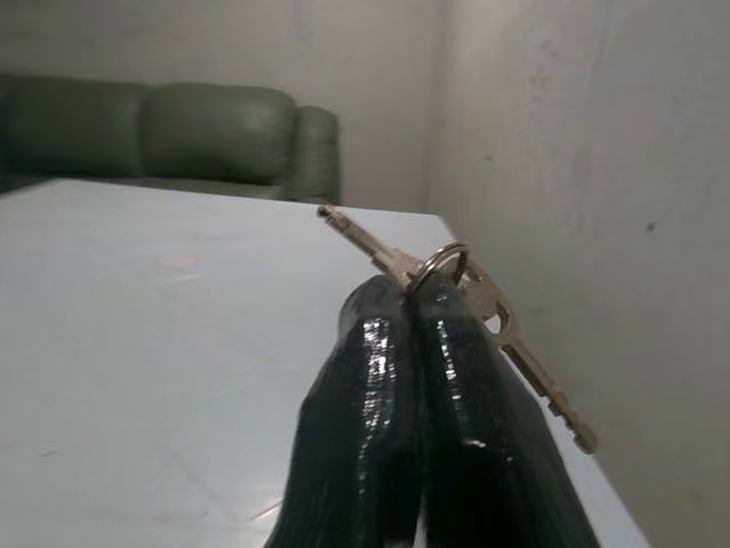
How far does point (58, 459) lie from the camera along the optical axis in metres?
0.262

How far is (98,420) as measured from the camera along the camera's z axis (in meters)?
0.294

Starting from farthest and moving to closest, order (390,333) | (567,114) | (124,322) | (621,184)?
(567,114) → (621,184) → (124,322) → (390,333)

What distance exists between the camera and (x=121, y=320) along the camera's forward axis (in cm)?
41.9

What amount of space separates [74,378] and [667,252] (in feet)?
1.675

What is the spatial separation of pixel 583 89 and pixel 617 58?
0.281ft

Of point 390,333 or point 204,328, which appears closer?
point 390,333

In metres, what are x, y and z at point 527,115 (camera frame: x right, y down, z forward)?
(0.284, -0.259, 0.810)

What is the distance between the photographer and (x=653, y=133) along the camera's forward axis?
46.6 cm

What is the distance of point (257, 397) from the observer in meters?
0.328

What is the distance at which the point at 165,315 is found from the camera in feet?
1.425

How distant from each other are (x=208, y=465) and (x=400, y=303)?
0.232 metres

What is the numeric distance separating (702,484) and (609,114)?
402 mm

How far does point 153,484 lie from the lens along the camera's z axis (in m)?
0.250

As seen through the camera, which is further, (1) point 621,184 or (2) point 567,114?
(2) point 567,114

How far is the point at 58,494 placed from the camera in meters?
0.240

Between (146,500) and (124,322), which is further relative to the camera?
(124,322)

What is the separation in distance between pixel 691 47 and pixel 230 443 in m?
0.509

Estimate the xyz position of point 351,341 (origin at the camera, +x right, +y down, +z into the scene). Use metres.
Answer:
(-0.002, 0.012, 0.071)

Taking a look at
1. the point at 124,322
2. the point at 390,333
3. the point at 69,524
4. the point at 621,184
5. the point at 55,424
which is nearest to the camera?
the point at 390,333

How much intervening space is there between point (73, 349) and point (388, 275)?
362 mm

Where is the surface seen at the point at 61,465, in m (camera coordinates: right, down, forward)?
(-0.170, 0.112, 0.259)

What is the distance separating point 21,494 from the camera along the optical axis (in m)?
0.240
